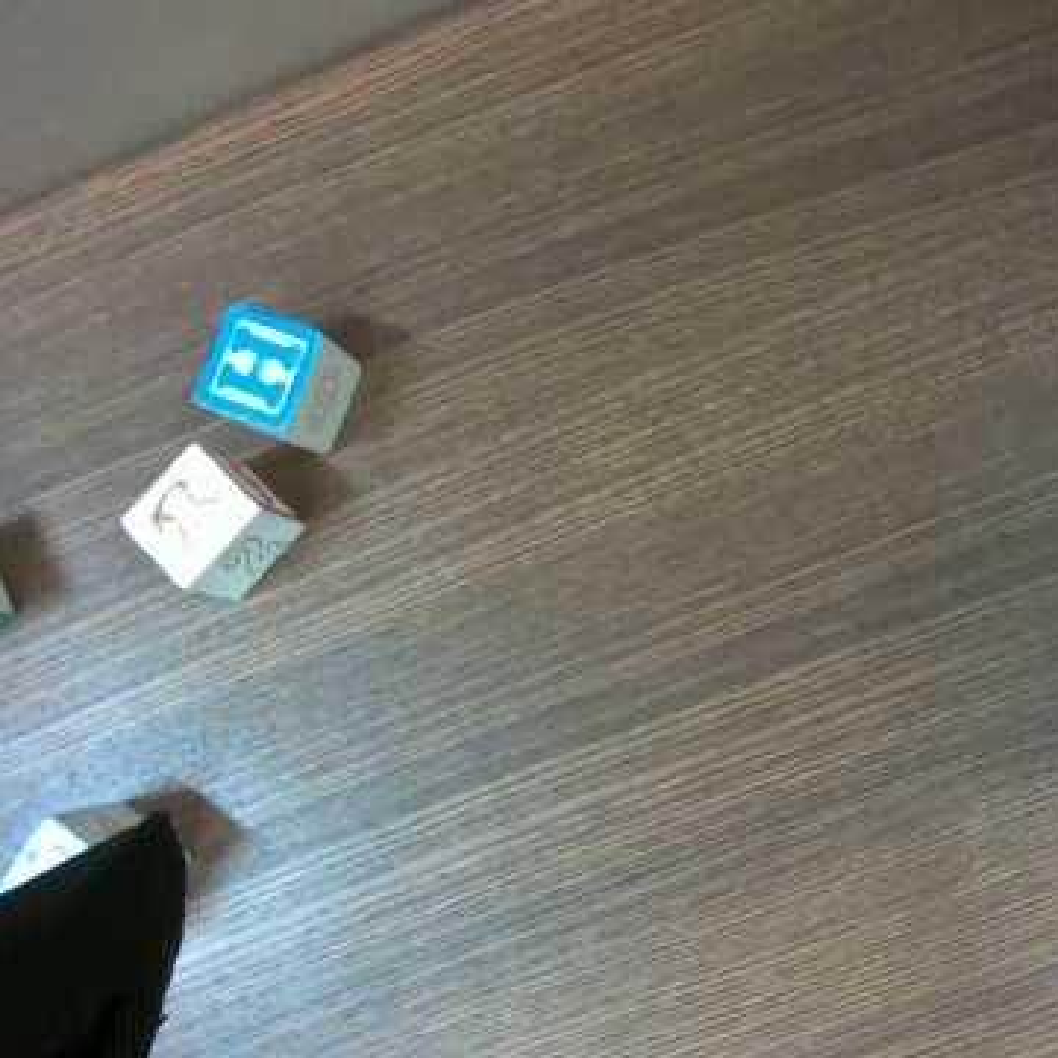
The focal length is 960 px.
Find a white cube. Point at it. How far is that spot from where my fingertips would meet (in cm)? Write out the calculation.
Where the fingertips would meet: pixel (641, 876), depth ~ 9.5 cm
White cube: pixel (213, 524), depth ~ 25.9 cm
Ahead = object depth - fingertip depth = 25.9 - 9.5 = 16.4 cm
Right of the fingertips ~ -11.7 cm
Down from the fingertips ~ -3.5 cm
Straight-line distance = sqrt(ahead**2 + right**2 + down**2) = sqrt(16.4**2 + (-11.7)**2 + (-3.5)**2) = 20.4 cm
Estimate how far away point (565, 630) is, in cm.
27.5
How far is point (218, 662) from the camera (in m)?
0.284
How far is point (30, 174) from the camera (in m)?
0.311
